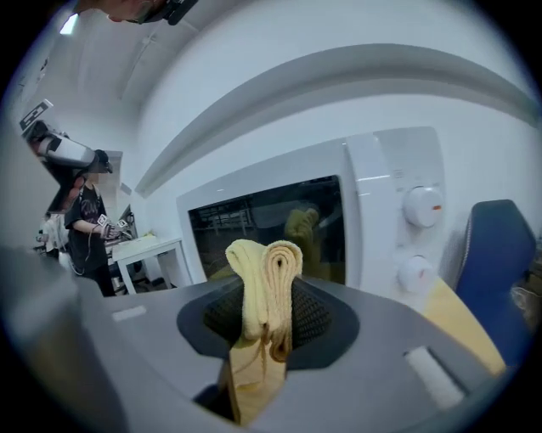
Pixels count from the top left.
From the lens, the folded yellow cloth at pixel (263, 283) is about 3.4 in away.
From the lens, point (331, 246) is about 5.3 in away.
From the lens, point (204, 275) is about 10.0 in away.
From the lens, point (160, 185) is about 45.8 in away.
From the lens, point (263, 277) is about 3.4 in away.
From the lens, point (256, 285) is about 3.5 in away.
Measured from the camera, point (233, 298) is 3.1 in away.
Point (301, 302) sits 3.2 in from the camera.
